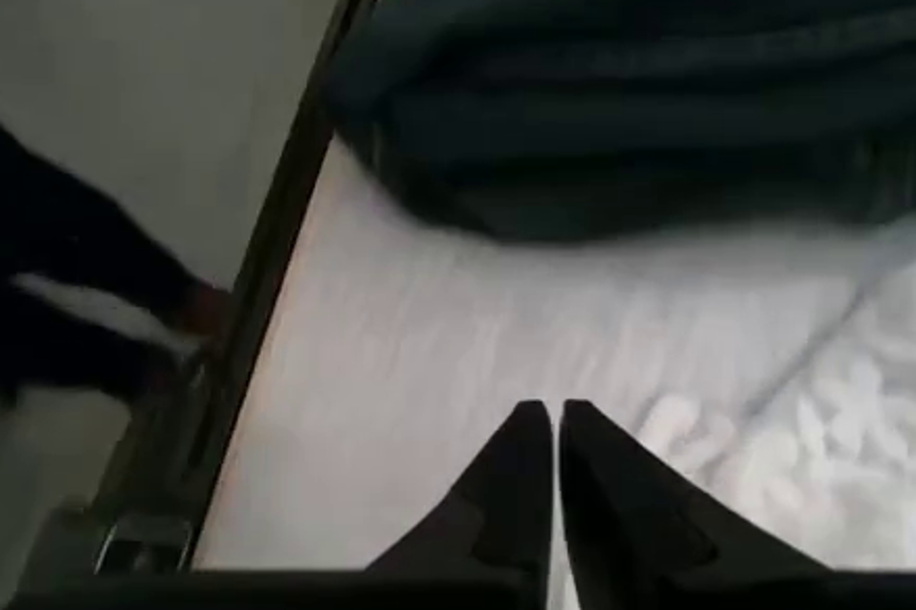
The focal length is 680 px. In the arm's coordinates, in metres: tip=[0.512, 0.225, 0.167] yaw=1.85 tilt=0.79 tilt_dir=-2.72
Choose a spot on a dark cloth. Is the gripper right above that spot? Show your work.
Dark cloth: pixel (593, 86)
Going straight down, the gripper lands at: (573, 534)
Gap right in the image ~ 0.016 m
Gap up in the image ~ 0.157 m
Image right, in the arm's axes = (cos(yaw), sin(yaw)) = (cos(1.85), sin(1.85)) = (-0.276, 0.961)
Image up, in the arm's axes = (-sin(yaw), cos(yaw)) = (-0.961, -0.276)
Move = gap right * image right + gap up * image up = 0.016 * (-0.276, 0.961) + 0.157 * (-0.961, -0.276) = (-0.155, -0.028) m
New position = tip + move = (0.512, 0.225) + (-0.155, -0.028) = (0.357, 0.197) m
Length of the move = sqrt((-0.155)**2 + (-0.028)**2) = 0.158 m
Lined up (within 0.02 m)? 0.158 >= 0.02, so no
